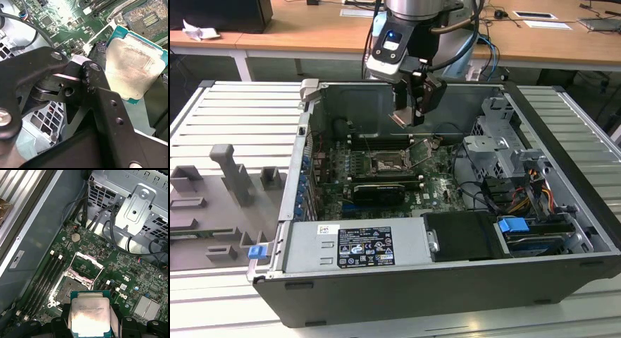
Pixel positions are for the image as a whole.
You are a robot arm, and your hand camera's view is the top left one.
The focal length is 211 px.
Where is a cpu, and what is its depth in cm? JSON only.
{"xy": [132, 64], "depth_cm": 14.1}
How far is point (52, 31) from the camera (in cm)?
29.6
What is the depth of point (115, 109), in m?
0.083
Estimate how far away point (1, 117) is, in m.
0.063
